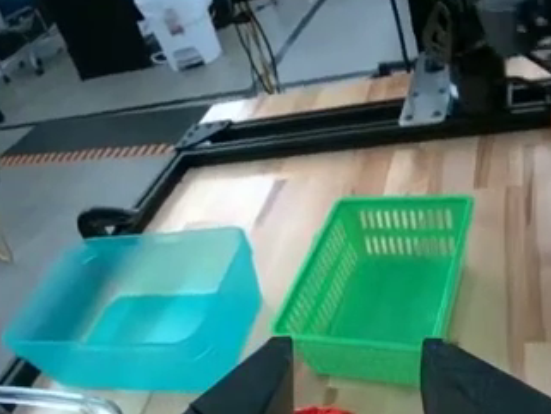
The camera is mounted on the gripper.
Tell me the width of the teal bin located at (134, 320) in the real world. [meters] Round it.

0.20m.

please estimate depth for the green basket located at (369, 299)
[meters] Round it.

0.44m.

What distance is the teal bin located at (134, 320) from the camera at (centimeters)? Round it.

51cm.

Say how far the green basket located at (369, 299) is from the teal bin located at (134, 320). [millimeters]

220mm.

